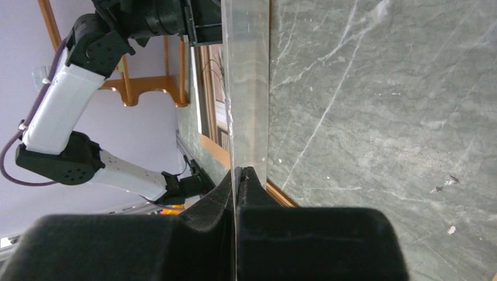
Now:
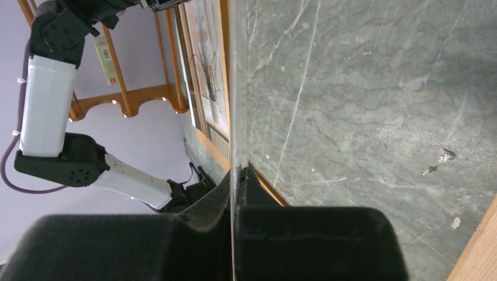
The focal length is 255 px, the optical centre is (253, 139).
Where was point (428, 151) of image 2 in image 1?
[437, 176]
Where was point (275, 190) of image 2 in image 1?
[282, 191]
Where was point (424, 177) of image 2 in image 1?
[430, 194]
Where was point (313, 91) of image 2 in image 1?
[339, 113]
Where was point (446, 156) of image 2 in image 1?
[451, 180]
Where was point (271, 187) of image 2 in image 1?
[278, 188]
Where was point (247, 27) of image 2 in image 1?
[277, 45]
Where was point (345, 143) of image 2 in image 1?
[364, 159]
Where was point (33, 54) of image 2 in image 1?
moved
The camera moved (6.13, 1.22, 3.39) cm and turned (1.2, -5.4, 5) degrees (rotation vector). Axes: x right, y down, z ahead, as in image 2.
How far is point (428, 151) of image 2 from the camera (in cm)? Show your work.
Same point in image 1: (437, 176)
Lens distortion: small
Corrected for the turn = (437, 176) rotated by (-1.2, 5.4, -5) degrees = (480, 166)
Parallax in x = 480 - 428 = 52 px
Pixels from centre = 480 - 253 = 227 px
Depth = (focal length · move right - pixels from centre · move ahead) / parallax = (255 · 6.13 - 227 · 3.39) / 52 = (1563.15 - 769.53) / 52 = 793.62 / 52 = 15.3 cm
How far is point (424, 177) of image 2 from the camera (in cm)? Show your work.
Same point in image 1: (430, 194)
Lens distortion: small
Corrected for the turn = (430, 194) rotated by (-1.2, 5.4, -5) degrees = (474, 186)
Parallax in x = 474 - 424 = 50 px
Pixels from centre = 474 - 253 = 221 px
Depth = (focal length · move right - pixels from centre · move ahead) / parallax = (255 · 6.13 - 221 · 3.39) / 50 = (1563.15 - 749.19) / 50 = 813.96 / 50 = 16.3 cm
